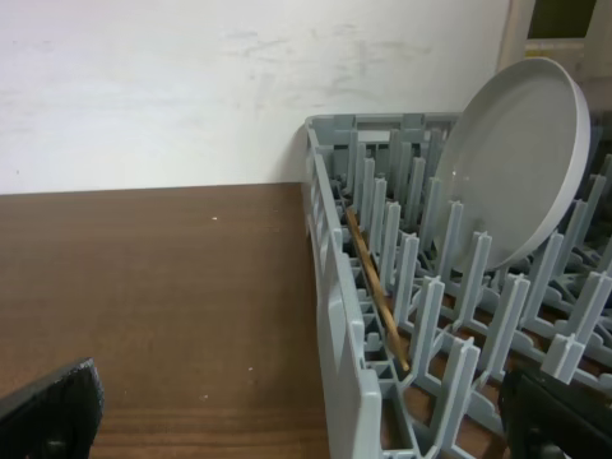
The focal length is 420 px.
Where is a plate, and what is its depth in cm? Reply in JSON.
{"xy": [518, 144], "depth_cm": 35.4}
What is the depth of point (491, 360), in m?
0.29
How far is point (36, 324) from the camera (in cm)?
36.1
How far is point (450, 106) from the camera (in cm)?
58.3
